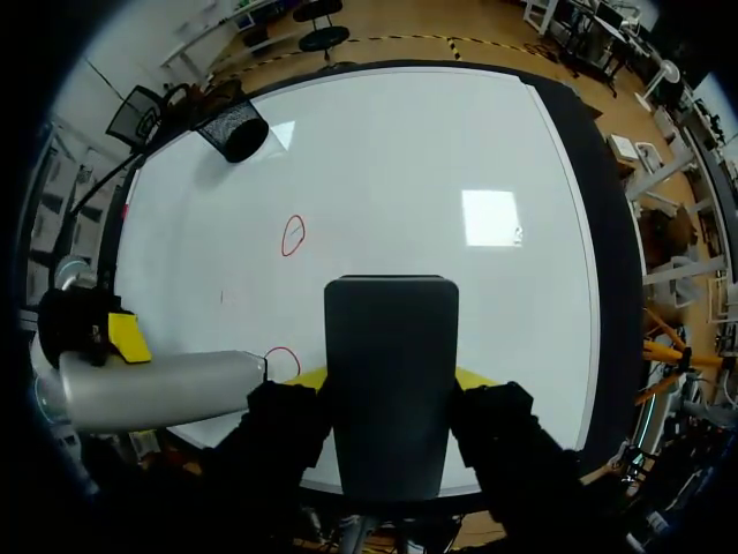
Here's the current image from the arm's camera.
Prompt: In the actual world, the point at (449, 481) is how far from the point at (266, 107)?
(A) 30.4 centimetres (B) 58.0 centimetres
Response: B

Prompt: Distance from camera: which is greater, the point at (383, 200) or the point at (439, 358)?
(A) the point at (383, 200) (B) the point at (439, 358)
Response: A

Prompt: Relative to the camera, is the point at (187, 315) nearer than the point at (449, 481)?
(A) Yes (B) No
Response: B

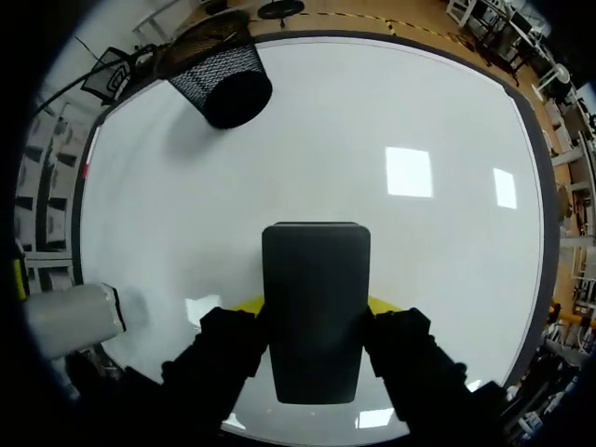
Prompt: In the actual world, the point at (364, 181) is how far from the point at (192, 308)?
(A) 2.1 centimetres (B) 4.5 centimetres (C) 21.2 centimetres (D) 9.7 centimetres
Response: C

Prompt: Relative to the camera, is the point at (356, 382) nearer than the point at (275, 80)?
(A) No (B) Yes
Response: B

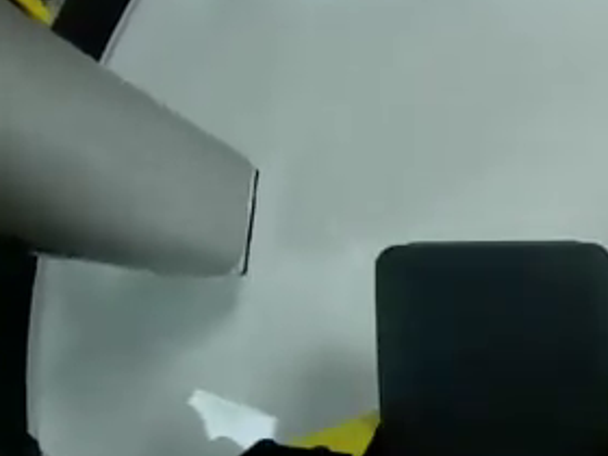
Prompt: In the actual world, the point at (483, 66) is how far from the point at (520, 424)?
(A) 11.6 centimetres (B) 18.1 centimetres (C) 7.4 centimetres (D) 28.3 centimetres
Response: B

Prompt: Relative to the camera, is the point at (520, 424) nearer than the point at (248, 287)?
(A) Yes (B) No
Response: A

